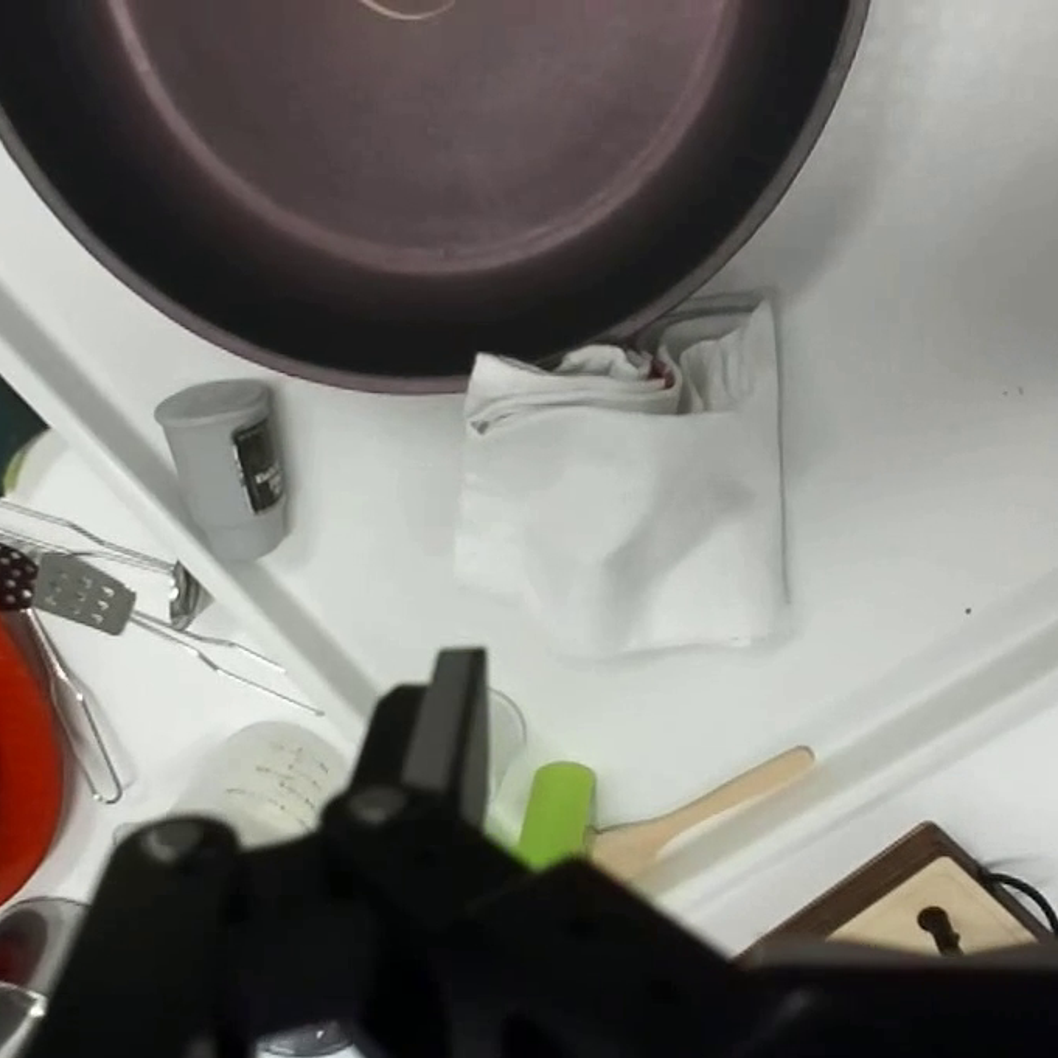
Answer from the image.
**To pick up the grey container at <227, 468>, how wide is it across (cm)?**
Best guess: 4.3 cm.

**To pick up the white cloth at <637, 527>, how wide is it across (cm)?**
Best guess: 12.9 cm.

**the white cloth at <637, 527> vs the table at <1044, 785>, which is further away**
The table is the farther one.

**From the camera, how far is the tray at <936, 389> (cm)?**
45.8 cm from the camera.

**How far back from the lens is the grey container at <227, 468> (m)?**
The camera is 0.468 m from the grey container at <227, 468>.

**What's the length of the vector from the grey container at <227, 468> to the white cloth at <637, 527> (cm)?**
Estimated: 17.4 cm.

